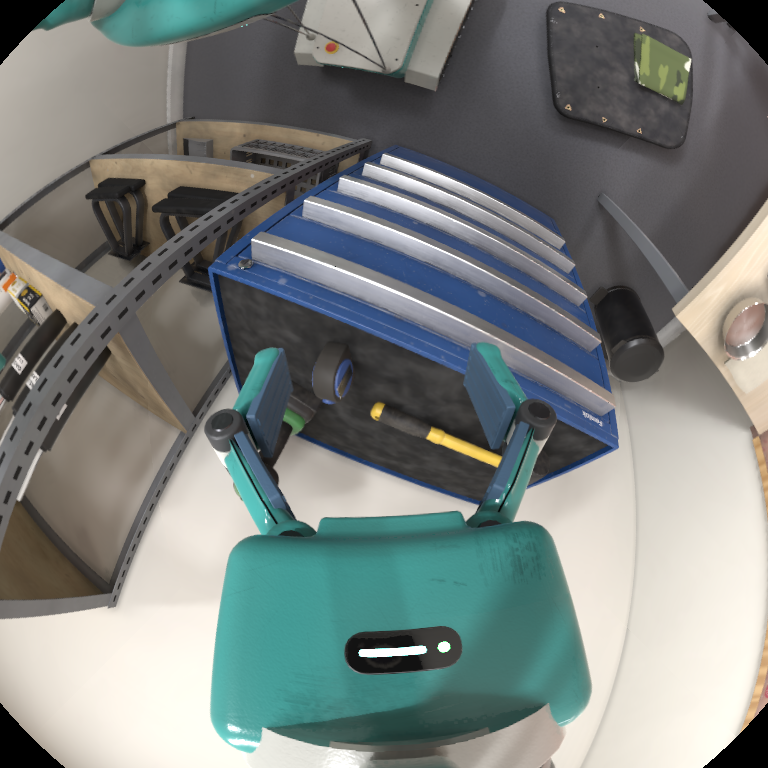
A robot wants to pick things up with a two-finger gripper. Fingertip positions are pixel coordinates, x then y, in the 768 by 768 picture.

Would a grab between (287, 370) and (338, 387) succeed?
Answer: No

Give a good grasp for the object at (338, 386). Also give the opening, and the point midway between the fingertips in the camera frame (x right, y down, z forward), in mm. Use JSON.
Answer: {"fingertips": [[306, 364], [359, 381]], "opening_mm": 77, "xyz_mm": [-69, -15, 400]}

